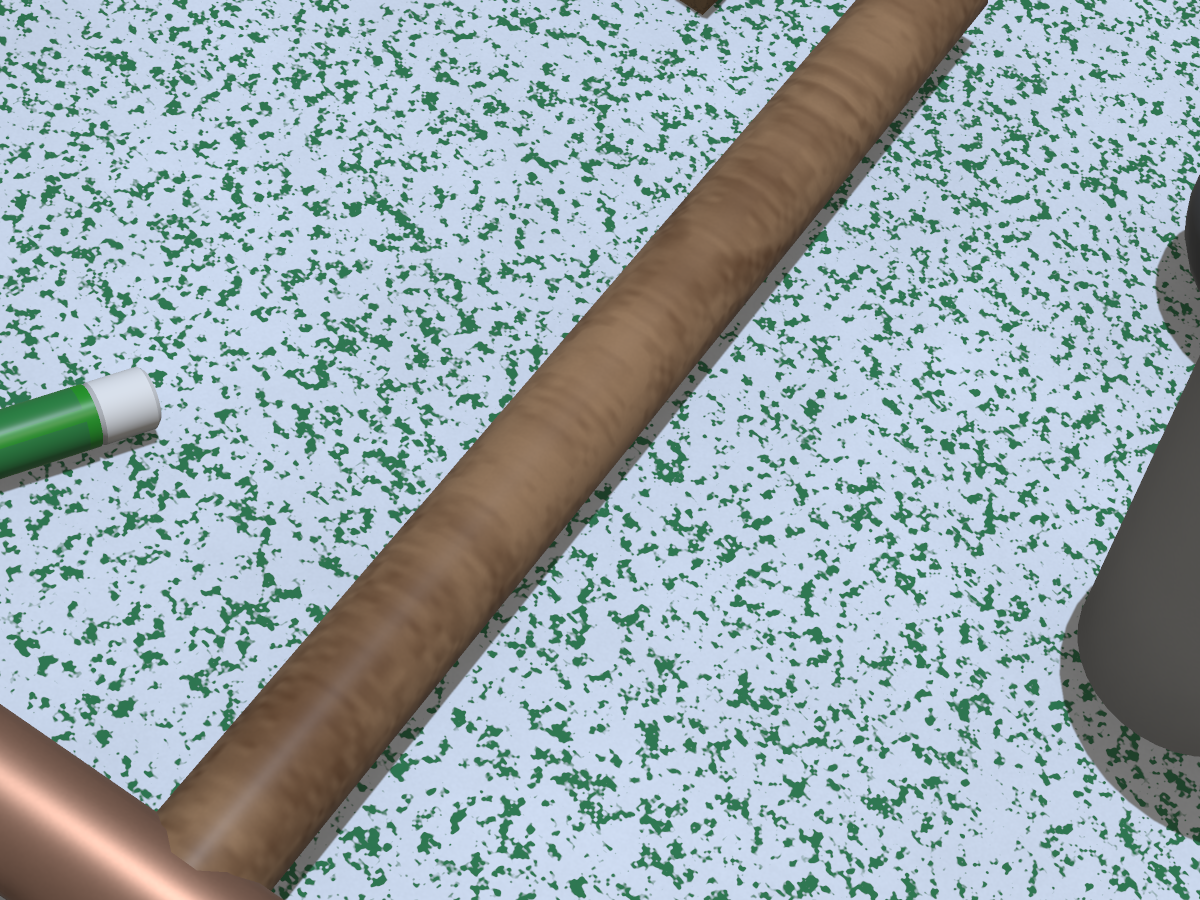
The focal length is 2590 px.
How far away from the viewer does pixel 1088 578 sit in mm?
543

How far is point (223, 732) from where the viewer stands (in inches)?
19.14

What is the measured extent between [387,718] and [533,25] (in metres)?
0.198

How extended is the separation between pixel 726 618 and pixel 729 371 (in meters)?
0.062

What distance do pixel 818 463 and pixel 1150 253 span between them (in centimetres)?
10.7

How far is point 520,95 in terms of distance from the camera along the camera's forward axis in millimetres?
589

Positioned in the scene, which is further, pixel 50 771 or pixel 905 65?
pixel 905 65

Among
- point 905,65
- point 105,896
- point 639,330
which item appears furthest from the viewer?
point 905,65

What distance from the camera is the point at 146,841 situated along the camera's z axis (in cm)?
44.3

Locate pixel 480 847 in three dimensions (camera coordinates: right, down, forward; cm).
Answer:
(-2.2, 7.4, 48.3)

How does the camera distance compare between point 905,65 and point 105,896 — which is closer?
point 105,896

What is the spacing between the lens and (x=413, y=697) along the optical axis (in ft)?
1.566

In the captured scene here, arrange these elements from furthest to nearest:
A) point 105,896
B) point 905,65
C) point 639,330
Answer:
1. point 905,65
2. point 639,330
3. point 105,896

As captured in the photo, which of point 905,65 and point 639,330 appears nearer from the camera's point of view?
point 639,330

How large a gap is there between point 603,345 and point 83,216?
0.116m

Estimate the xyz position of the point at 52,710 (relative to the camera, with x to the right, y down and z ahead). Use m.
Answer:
(-0.102, 0.049, 0.482)

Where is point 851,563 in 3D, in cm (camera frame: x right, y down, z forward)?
(5.2, 2.3, 53.4)

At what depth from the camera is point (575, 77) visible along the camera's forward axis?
59.6 centimetres

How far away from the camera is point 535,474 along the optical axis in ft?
1.646

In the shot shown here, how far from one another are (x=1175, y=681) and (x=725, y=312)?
11.9 cm

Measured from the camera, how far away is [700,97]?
599 millimetres

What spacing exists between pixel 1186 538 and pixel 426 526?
0.142 metres

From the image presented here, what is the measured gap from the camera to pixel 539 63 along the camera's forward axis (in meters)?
0.596
